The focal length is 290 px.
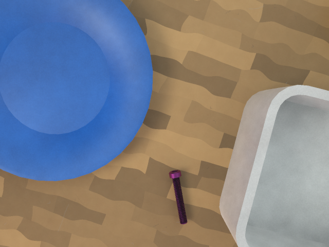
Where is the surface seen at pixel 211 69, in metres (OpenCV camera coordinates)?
(0.036, -0.041, 0.220)

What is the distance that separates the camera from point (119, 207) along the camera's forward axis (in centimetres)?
22.6

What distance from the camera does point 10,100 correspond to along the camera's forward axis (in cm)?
21.6

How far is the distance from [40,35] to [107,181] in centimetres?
12.1

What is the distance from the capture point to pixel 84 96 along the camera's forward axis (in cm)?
21.7

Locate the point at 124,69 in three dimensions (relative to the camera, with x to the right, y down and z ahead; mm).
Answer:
(-29, -40, 209)

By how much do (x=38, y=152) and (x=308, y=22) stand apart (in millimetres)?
225

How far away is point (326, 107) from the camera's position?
0.203 meters

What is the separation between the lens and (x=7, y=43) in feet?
0.699

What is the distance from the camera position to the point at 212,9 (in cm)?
21.7

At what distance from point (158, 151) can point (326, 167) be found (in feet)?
0.429

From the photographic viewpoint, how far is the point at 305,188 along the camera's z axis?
0.223 metres

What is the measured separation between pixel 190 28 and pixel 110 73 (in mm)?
70

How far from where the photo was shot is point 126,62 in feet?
0.683

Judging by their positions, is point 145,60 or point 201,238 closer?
point 145,60

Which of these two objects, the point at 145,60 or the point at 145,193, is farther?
the point at 145,193
